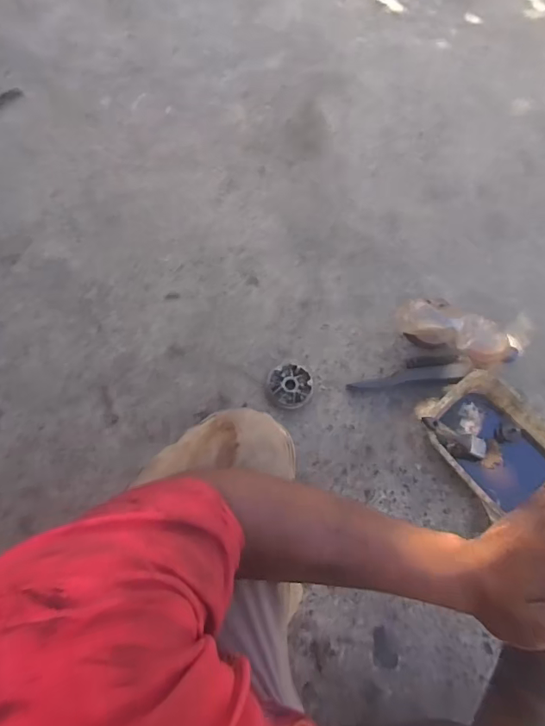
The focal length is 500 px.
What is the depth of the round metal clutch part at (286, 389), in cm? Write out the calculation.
Opposite edges: (265, 386), (313, 386)
Real size ≈ 8.8 cm
Apparent size = 313 − 265 = 48 px
Distance from the camera = focal length × real size ÷ apparent size = 500 × 8.8 ÷ 48 = 91.7 cm
